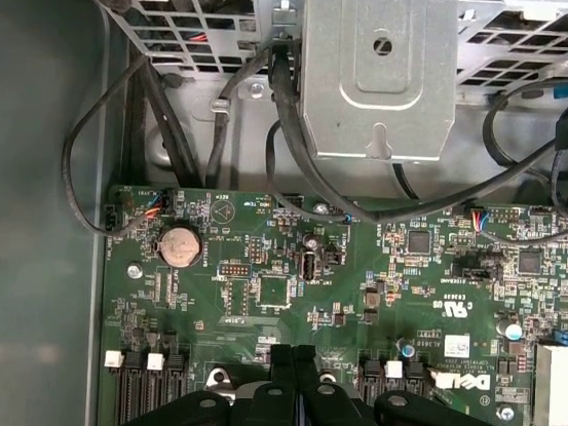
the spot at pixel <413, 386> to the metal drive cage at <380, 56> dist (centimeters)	15.4
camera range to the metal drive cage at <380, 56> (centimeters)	12.9
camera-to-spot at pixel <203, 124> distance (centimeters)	22.7
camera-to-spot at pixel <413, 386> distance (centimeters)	20.0
